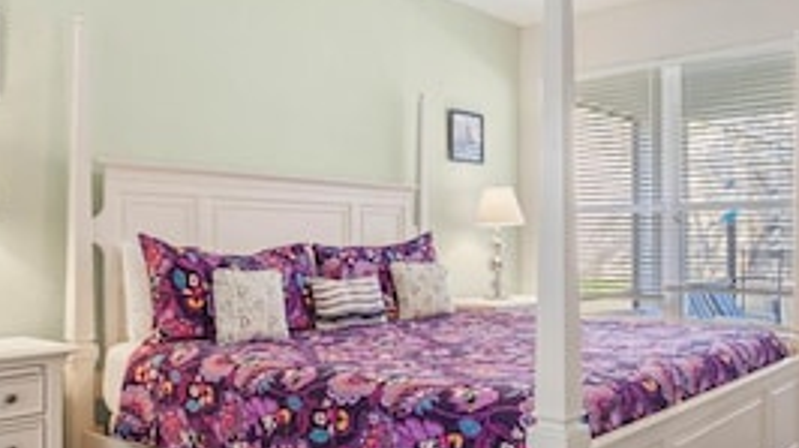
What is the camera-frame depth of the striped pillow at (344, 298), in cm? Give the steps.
Edges: (312, 304), (386, 299)
Physical size parallel to the image plane ≈ 32.6 cm
Apparent size = √((386 − 312)² + (304 − 299)²) = 74 px
Focal length ≈ 780 px
Distance = focal length × physical size / apparent size = 780 × 32.6 / 74 = 343.6 cm
